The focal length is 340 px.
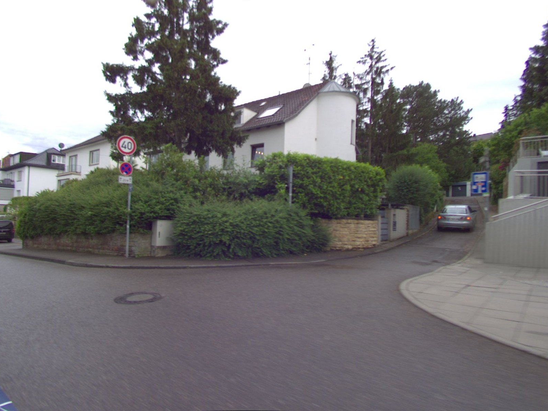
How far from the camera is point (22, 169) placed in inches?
2104

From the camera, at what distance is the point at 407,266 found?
11106 millimetres

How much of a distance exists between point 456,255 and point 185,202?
10.8 meters

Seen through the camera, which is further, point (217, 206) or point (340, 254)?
point (340, 254)

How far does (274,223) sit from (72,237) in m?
8.50

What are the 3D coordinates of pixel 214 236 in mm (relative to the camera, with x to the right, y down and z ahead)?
(-1752, 882, 9971)

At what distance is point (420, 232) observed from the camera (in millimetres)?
20057

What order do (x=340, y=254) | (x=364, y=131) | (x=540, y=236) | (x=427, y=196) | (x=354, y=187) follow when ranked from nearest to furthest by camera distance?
(x=540, y=236)
(x=340, y=254)
(x=354, y=187)
(x=427, y=196)
(x=364, y=131)

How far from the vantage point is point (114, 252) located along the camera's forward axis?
435 inches

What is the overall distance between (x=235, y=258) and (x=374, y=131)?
28149 mm

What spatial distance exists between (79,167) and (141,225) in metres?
35.5

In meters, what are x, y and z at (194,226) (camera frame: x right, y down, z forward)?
(-2.40, 0.62, 10.07)

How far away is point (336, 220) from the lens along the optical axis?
1382 centimetres

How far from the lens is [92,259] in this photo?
10.8 m

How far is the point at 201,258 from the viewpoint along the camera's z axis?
1036 cm

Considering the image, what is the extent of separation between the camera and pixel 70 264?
32.1 feet

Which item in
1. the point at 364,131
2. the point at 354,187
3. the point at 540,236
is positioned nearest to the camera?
the point at 540,236

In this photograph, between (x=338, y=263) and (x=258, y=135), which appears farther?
(x=258, y=135)

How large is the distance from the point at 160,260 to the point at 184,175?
3.26 metres

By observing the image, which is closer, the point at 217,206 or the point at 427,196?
the point at 217,206

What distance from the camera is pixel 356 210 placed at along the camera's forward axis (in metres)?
14.4

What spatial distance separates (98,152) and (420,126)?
127ft

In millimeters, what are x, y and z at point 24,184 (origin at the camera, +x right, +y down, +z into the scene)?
(-40456, -3293, 52649)
